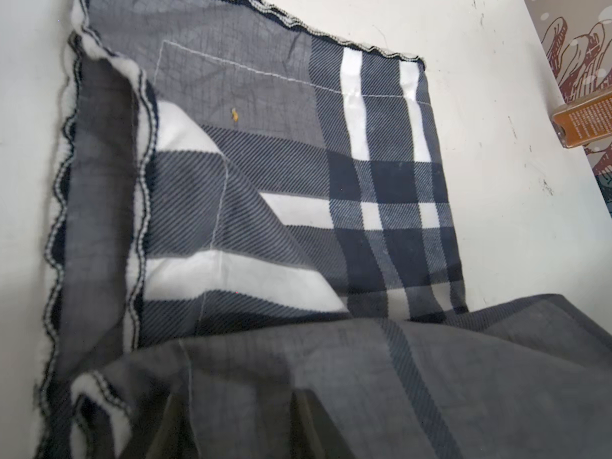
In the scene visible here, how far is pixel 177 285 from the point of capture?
0.090 metres

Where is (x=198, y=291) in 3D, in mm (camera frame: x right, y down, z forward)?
(-32, 17, 94)

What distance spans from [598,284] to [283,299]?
1.360ft

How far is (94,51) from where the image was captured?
9.0 centimetres

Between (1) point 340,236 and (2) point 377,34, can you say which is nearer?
(1) point 340,236

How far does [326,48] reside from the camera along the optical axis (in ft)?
0.578

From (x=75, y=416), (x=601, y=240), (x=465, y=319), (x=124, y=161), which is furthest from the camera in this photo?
(x=601, y=240)

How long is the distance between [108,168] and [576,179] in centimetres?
50.8

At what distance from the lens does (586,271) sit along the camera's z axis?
393mm

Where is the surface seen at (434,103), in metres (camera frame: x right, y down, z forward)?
(0.087, -0.084, 0.259)

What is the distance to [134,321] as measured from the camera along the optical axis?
8.3 centimetres

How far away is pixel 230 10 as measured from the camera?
0.139 m

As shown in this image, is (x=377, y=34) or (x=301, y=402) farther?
(x=377, y=34)

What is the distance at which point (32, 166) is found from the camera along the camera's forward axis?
0.080 m

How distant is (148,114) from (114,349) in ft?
0.205

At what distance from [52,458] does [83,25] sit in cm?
11.3

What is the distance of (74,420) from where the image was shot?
0.074m

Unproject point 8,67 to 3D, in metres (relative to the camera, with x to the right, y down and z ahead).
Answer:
(-0.086, -0.044, 0.080)

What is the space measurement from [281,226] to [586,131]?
1.457 ft

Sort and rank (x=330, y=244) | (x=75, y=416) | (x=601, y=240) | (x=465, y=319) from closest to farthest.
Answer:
1. (x=75, y=416)
2. (x=330, y=244)
3. (x=465, y=319)
4. (x=601, y=240)

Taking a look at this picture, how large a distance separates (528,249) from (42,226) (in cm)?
33.1

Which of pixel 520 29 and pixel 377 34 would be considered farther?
pixel 520 29

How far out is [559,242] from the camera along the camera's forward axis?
1.179 ft
